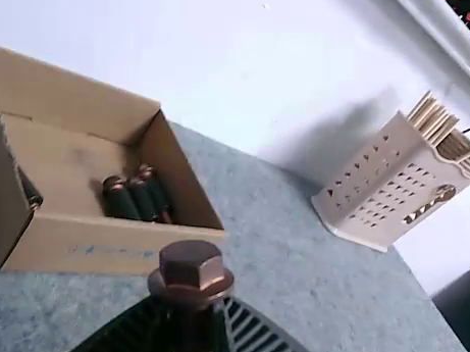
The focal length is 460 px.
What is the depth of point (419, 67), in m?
0.593
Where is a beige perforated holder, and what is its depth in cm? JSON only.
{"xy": [419, 161], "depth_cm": 54.4}
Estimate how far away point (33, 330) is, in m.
0.251
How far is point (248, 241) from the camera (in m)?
0.459
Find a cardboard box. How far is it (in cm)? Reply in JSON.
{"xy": [52, 131], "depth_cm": 37.5}
